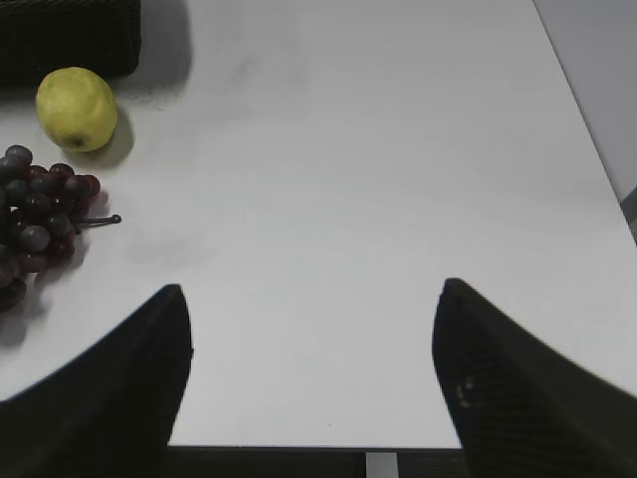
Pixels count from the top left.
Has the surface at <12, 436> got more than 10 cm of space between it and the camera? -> no
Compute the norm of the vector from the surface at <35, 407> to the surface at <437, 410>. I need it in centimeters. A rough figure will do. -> 29 cm
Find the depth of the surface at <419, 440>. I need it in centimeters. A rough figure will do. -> 31 cm
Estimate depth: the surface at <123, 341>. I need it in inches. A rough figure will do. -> 4 in
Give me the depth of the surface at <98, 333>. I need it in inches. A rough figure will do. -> 14 in
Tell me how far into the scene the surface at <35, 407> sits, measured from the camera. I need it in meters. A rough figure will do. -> 0.07 m
